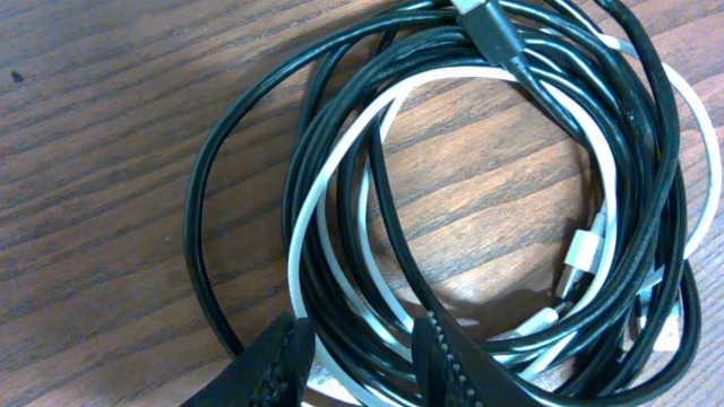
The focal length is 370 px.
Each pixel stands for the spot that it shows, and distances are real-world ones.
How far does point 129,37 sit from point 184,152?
39mm

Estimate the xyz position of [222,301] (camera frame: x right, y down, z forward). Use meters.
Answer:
(-0.043, 0.029, 0.111)

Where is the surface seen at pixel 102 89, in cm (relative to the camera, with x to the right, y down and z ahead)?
(-7.8, -3.4, 10.8)

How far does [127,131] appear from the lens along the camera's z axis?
0.109 metres

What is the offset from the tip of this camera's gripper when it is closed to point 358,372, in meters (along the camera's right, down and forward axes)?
(-0.001, 0.016, 0.013)

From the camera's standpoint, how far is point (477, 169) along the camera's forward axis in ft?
0.428

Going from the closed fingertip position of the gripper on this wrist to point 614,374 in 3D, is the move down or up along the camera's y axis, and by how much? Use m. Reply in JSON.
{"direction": "down", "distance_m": 0.022}

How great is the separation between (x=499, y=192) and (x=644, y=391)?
74 mm

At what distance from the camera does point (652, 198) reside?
11.8 cm

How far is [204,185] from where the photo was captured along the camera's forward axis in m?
0.106

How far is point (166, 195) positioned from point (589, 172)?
14.9 cm

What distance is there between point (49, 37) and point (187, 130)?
0.152 feet

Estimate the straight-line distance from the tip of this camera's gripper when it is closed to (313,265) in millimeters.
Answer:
25

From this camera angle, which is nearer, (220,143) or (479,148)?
(220,143)

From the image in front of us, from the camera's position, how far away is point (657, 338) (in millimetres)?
119

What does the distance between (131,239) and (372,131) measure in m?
0.078

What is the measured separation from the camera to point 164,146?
11.1 centimetres

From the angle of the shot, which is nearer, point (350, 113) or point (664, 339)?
point (350, 113)

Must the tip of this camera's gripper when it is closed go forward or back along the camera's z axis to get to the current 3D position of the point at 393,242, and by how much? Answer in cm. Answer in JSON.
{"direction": "forward", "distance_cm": 2.0}

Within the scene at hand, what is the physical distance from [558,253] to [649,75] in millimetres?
66

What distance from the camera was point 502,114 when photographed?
0.439ft

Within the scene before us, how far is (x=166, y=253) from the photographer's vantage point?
0.109m

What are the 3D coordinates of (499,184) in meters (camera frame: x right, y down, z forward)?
(0.048, -0.007, 0.132)

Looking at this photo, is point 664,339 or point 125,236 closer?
point 125,236

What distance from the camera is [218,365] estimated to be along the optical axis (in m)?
0.110
